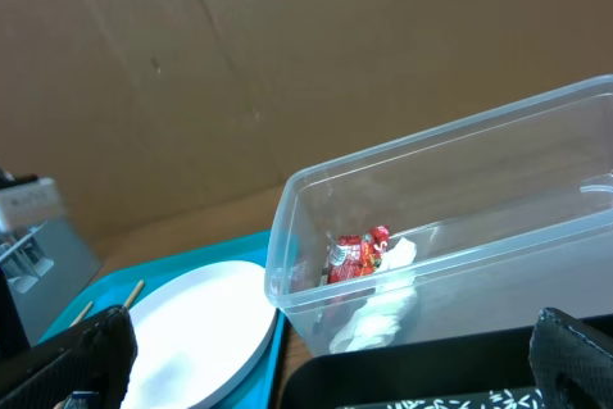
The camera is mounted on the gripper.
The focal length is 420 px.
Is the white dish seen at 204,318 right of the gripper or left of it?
Left for the white dish seen at 204,318.
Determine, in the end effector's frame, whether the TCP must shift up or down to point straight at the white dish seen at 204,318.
Move down.
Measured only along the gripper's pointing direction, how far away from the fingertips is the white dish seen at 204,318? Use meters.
Around 0.247 m to go.
